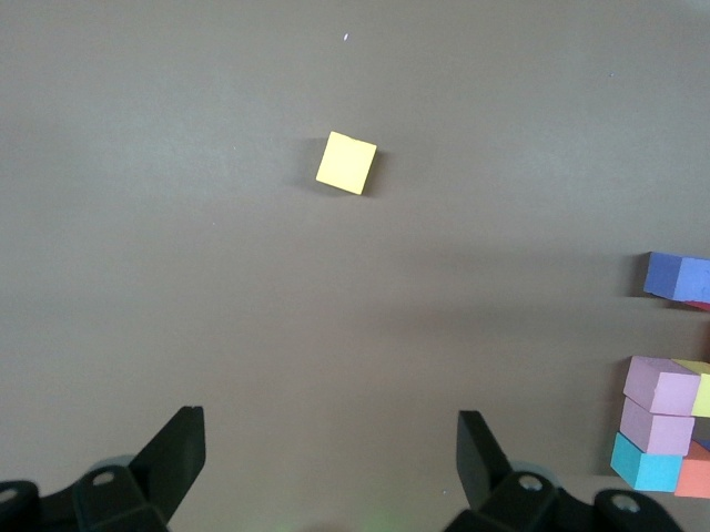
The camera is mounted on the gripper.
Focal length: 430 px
Q1. How much farther forward along the tool axis is the yellow cube @ x=348, y=157 than the fingertips, in inches?
A1. 15.0 inches

Q2. Up or down, in the image from the gripper's camera, to point the fingers at the yellow cube @ x=348, y=157?
A2. up

